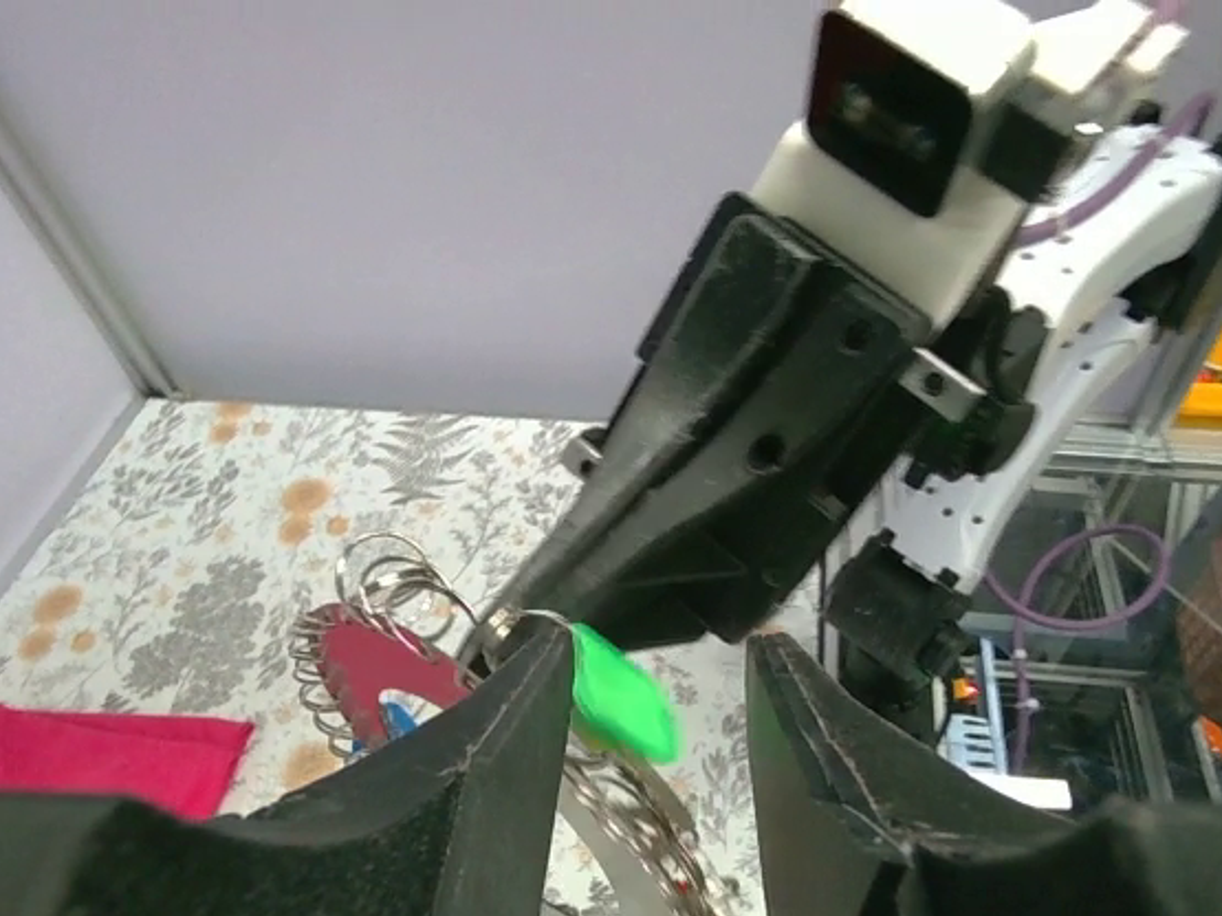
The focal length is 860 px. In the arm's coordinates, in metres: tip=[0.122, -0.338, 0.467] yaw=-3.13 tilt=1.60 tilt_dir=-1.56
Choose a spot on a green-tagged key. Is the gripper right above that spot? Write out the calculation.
Green-tagged key: pixel (617, 694)
Going straight down, the gripper lands at: (660, 772)
Gap right in the picture: about -0.009 m
Gap up in the picture: about 0.013 m
Picture right, in the arm's axes = (cos(yaw), sin(yaw)) = (cos(-3.13), sin(-3.13)) = (-1.000, -0.012)
Picture up, in the arm's axes = (-sin(yaw), cos(yaw)) = (0.012, -1.000)
Move = gap right * picture right + gap up * picture up = -0.009 * (-1.000, -0.012) + 0.013 * (0.012, -1.000) = (0.009, -0.013) m
Goal = tip + move = (0.122, -0.338) + (0.009, -0.013) = (0.131, -0.351) m
Distance to move = sqrt(0.009^2 + (-0.013)^2) = 0.016 m
Lined up (within 0.02 m)? 0.016 < 0.02, so yes
